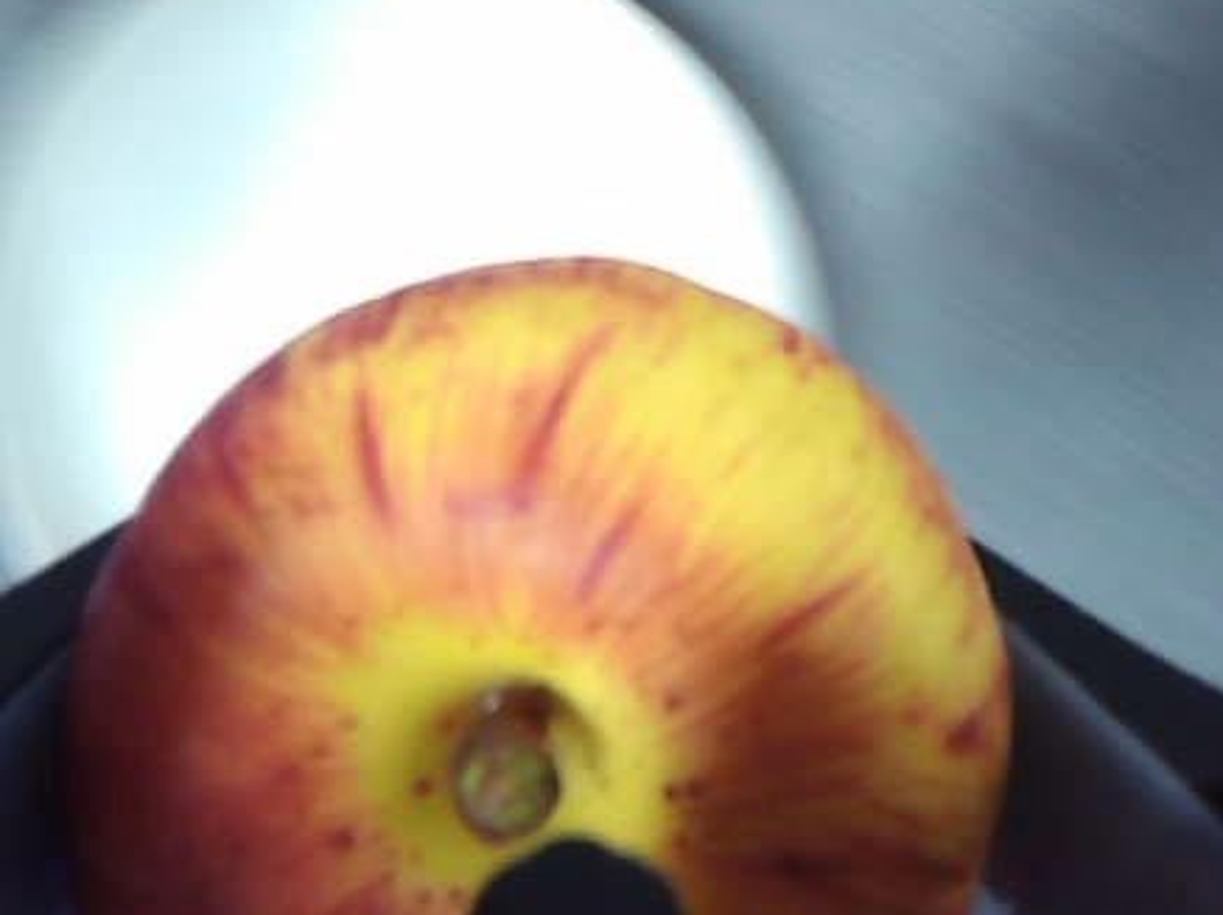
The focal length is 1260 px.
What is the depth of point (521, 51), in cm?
30.6
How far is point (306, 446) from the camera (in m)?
0.084
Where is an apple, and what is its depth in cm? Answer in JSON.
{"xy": [552, 549], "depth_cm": 8.0}
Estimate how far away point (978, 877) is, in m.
0.088
